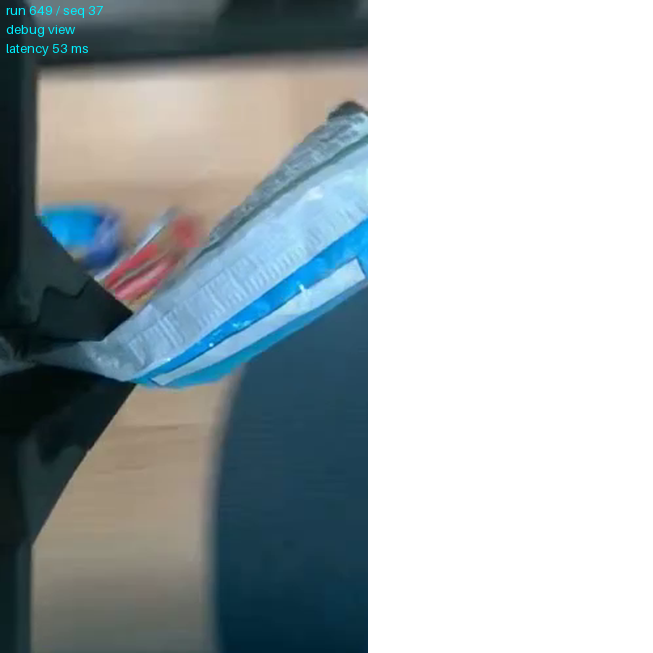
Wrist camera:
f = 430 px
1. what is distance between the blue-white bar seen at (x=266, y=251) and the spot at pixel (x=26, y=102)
around 4.4 cm
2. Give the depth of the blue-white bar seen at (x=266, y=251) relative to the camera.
around 6.8 cm
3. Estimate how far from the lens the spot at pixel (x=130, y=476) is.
around 18.1 cm
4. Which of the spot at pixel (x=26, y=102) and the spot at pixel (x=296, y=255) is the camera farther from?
the spot at pixel (x=296, y=255)
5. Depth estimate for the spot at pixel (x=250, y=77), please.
around 22.0 cm
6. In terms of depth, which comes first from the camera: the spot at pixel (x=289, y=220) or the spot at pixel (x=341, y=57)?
the spot at pixel (x=289, y=220)
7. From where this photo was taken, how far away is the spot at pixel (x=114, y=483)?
around 18.1 cm
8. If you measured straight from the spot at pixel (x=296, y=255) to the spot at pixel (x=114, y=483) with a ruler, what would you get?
around 14.5 cm
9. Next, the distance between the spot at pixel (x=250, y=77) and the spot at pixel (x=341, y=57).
around 5.1 cm
